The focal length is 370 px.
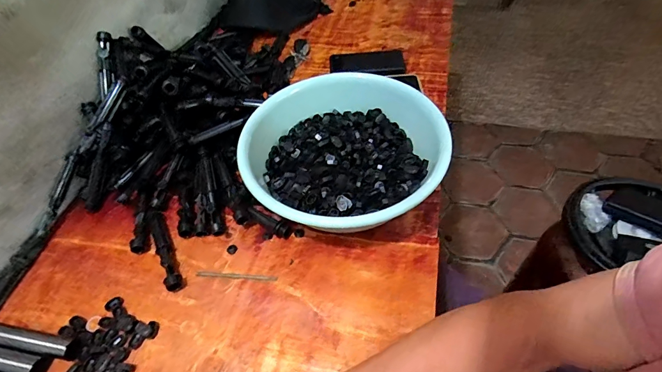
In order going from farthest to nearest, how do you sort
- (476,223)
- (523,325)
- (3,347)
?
1. (476,223)
2. (3,347)
3. (523,325)

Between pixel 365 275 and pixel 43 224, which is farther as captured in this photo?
pixel 43 224

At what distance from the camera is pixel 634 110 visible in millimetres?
1453

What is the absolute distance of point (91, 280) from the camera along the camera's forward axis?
0.527 m

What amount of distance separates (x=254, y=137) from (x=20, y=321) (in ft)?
1.308

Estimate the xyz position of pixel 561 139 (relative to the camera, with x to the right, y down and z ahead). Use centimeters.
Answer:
(90.5, -18.2, 144.7)

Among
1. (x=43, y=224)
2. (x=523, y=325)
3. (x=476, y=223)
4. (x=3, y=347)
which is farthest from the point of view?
(x=476, y=223)

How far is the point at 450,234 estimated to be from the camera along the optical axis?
1.228 m

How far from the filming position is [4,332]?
0.466 meters

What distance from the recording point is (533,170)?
1.382 meters

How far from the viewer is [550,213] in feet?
4.093

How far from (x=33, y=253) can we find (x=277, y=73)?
51.4 centimetres

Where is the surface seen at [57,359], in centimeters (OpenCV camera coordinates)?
(-33.2, 21.1, 44.7)

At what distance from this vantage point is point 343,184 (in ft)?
1.837

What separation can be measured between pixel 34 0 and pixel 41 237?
0.344 m

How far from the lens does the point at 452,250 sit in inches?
47.02

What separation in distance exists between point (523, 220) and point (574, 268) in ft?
2.148

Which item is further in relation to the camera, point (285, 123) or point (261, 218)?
point (285, 123)

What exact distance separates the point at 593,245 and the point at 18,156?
872 mm

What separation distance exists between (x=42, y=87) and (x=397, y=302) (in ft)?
1.976

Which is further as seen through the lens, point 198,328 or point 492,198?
point 492,198

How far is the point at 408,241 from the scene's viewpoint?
529mm

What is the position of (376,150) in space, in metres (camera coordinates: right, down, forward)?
(0.073, -0.058, 0.599)
